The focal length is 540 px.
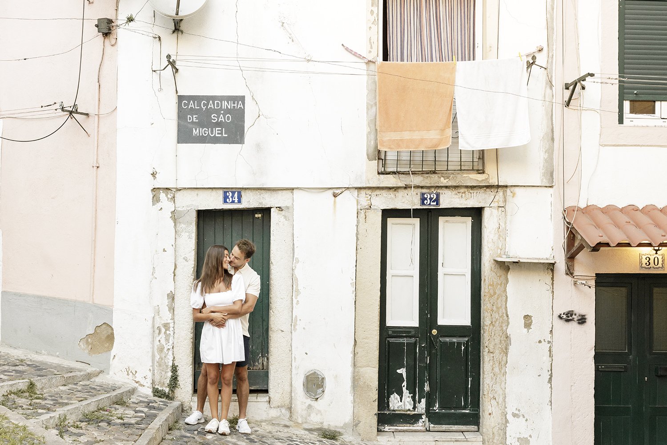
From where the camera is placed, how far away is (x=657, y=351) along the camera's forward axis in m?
6.43

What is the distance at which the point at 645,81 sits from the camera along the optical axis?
6.33 metres

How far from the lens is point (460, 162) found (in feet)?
21.1

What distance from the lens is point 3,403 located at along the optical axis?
4.84m

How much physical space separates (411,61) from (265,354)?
12.9ft

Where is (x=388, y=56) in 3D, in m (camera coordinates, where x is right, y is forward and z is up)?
(0.67, 6.54, 2.00)

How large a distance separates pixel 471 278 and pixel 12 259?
5.69m

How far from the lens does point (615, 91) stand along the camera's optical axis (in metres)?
6.22

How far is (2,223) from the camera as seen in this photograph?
688 centimetres

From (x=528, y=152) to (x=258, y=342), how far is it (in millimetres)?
3842

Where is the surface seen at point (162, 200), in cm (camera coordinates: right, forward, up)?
(-198, 626, 25)

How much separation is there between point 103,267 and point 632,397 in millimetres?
6395

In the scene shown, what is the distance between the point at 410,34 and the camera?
6562mm

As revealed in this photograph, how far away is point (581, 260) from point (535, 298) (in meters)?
0.67

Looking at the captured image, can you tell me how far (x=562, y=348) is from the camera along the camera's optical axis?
6113 mm

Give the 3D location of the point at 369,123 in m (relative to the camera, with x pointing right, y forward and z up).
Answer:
(0.42, 6.25, 1.14)

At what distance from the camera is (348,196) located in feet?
20.5

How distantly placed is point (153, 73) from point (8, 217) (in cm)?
268
